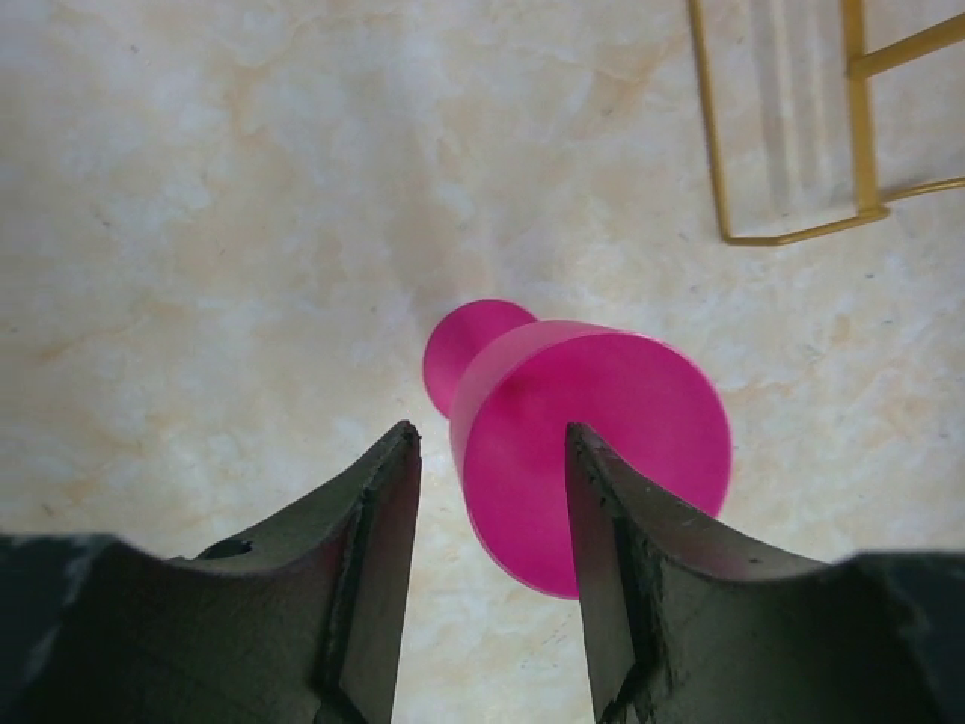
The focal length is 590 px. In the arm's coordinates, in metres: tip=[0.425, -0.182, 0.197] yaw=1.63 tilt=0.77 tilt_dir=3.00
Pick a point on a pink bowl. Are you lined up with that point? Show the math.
Pink bowl: at (661, 415)
Spot straight below the gripper: (482, 422)
Gap right in the image ~ 0.058 m
Gap up in the image ~ -0.001 m
Image right, in the arm's axes = (cos(yaw), sin(yaw)) = (cos(1.63), sin(1.63)) = (-0.059, 0.998)
Image up, in the arm's axes = (-sin(yaw), cos(yaw)) = (-0.998, -0.059)
Move = gap right * image right + gap up * image up = 0.058 * (-0.059, 0.998) + (-0.001) * (-0.998, -0.059) = (-0.002, 0.058) m
New position = tip + move = (0.425, -0.182) + (-0.002, 0.058) = (0.423, -0.124) m
Distance to move = sqrt((-0.002)**2 + 0.058**2) = 0.058 m
Lined up (within 0.02 m)? 0.058 >= 0.02, so no
